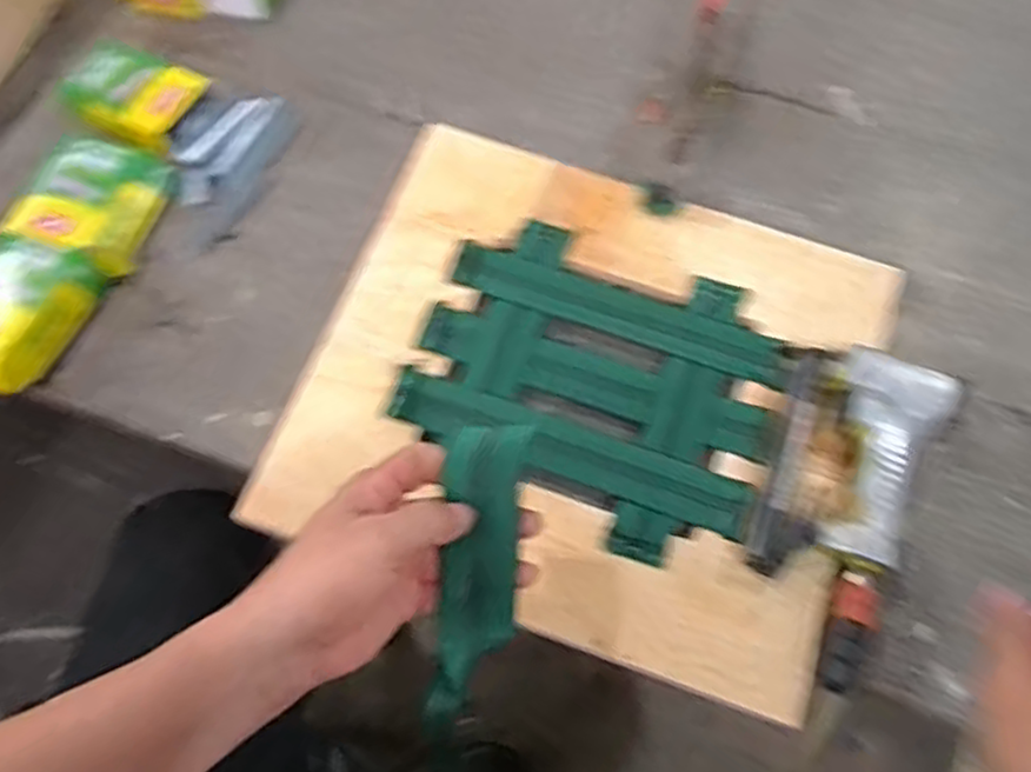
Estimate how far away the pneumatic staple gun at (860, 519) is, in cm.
59.6
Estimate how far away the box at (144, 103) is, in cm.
75.6
